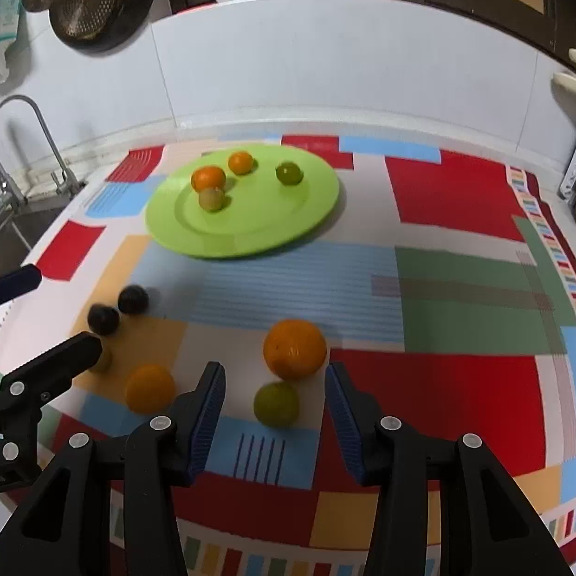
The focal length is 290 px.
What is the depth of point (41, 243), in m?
0.336
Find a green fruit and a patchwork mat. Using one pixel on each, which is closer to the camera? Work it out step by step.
Green fruit: at (276, 404), depth: about 15.7 cm
Patchwork mat: at (456, 288), depth: about 21.7 cm
Depths: 15.7 < 21.7
Answer: green fruit
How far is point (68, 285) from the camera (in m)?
0.266
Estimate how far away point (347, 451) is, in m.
0.078
